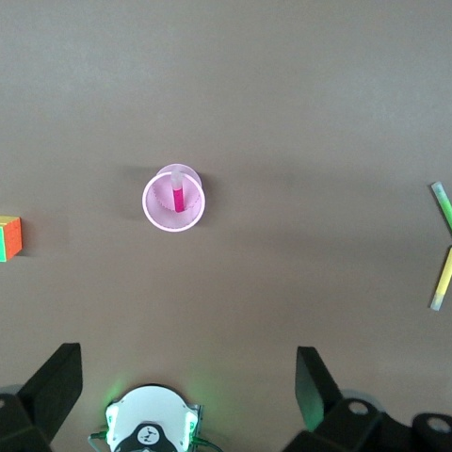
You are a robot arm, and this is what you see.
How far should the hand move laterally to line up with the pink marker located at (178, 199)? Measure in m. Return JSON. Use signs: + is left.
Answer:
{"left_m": 0.042}
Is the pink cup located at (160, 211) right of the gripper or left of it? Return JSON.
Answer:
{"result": "left"}
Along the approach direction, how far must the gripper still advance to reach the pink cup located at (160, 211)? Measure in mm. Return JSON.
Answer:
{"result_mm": 437}
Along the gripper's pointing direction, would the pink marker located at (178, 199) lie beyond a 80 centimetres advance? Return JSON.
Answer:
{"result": false}
